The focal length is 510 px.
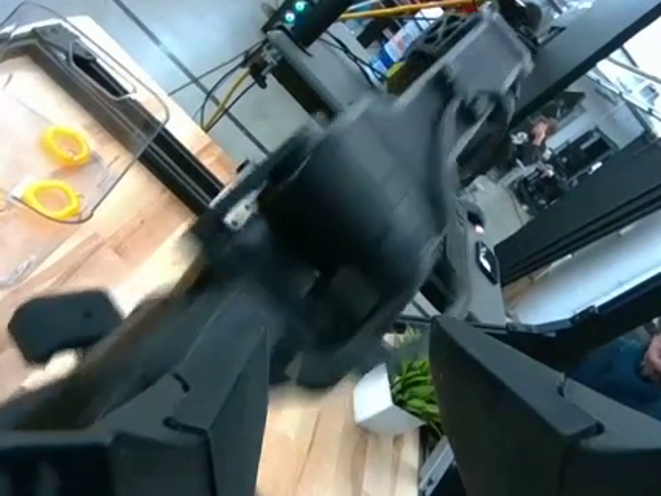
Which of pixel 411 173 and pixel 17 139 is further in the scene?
pixel 17 139

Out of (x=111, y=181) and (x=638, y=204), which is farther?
(x=638, y=204)

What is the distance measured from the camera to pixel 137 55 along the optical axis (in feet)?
7.808

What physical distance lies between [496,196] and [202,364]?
4.583m

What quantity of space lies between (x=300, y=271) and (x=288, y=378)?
0.132ft

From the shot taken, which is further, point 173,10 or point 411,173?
point 173,10

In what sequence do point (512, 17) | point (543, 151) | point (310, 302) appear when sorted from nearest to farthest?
point (310, 302), point (512, 17), point (543, 151)

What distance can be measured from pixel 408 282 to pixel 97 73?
60.9 centimetres

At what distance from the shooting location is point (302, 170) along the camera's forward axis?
0.184 metres

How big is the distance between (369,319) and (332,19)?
83.0 centimetres

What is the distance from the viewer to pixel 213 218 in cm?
18.3

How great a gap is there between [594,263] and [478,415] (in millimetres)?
4557

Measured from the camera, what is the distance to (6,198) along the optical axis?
0.450 metres

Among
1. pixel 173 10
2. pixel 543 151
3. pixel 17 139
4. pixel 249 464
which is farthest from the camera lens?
pixel 543 151

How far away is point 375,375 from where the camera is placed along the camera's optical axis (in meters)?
0.645

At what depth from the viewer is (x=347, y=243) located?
0.616 feet

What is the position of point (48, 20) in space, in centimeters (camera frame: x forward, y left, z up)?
(59.1, 34.0, 27.5)

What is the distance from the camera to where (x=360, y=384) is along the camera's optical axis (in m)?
0.661

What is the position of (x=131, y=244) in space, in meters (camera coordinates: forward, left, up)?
(0.533, 0.214, 0.003)

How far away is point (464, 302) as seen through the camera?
0.976 m

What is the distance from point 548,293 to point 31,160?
4.420 metres

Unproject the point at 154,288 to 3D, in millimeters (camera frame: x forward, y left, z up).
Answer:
(518, 183, -42)

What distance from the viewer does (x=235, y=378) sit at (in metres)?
0.072
